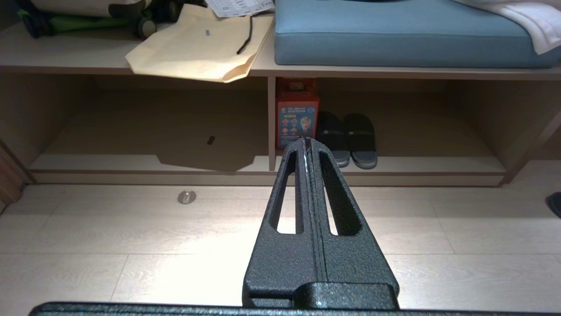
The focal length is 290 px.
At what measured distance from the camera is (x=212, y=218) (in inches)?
34.70

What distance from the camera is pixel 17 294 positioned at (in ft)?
2.328

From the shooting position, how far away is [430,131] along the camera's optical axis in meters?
1.088

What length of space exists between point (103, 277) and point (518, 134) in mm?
1302

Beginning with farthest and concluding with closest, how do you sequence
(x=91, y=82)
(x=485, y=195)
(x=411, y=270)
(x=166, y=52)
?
(x=91, y=82) → (x=485, y=195) → (x=411, y=270) → (x=166, y=52)

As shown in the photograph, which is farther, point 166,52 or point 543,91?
point 543,91

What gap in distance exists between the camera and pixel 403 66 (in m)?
0.712

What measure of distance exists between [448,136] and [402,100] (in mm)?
257

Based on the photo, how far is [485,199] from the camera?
3.129ft

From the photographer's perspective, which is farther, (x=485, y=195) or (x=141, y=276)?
(x=485, y=195)

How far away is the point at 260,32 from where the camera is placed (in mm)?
840

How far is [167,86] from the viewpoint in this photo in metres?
1.256

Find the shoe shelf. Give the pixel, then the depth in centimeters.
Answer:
(438, 164), 96.8 centimeters

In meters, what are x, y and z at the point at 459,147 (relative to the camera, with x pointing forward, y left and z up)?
(1.030, -0.648, 0.045)

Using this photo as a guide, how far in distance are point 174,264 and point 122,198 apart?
315 mm

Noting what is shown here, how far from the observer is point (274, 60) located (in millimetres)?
719

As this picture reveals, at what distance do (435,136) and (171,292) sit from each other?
102.3cm

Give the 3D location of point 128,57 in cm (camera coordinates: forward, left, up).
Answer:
(66.6, 35.9, 23.9)
